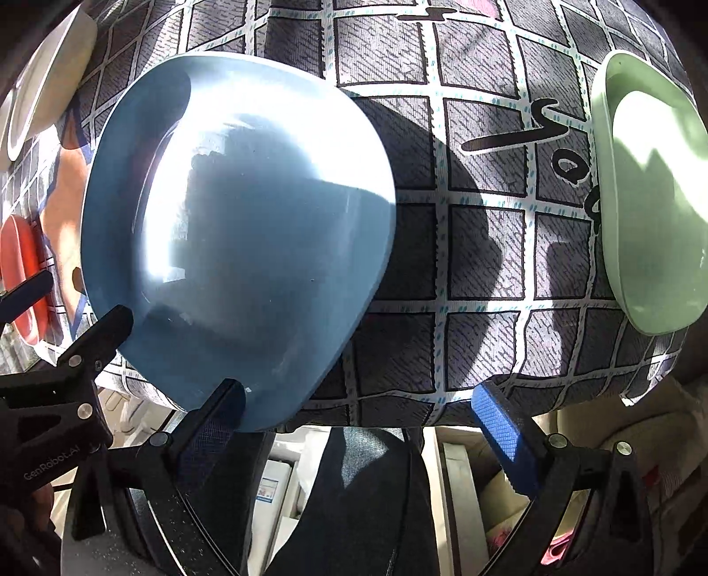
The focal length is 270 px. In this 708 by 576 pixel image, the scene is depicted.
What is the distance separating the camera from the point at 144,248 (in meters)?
0.14
